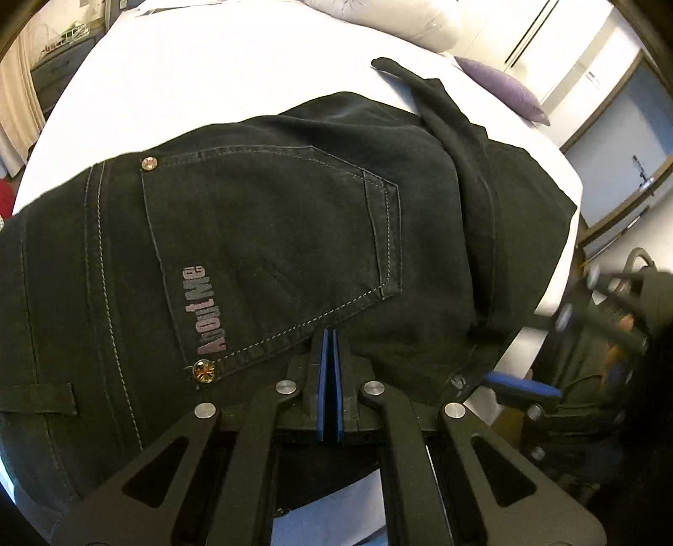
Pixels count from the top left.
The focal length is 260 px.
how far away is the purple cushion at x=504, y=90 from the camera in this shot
Its depth is about 63.9 centimeters.

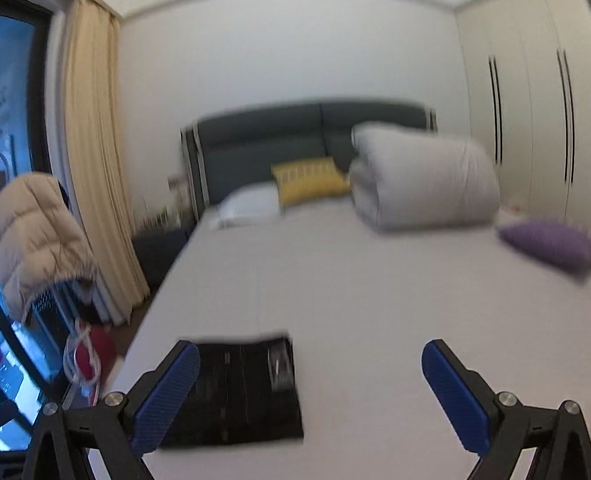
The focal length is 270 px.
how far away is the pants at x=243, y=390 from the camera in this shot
Its depth is about 40.6 centimeters.

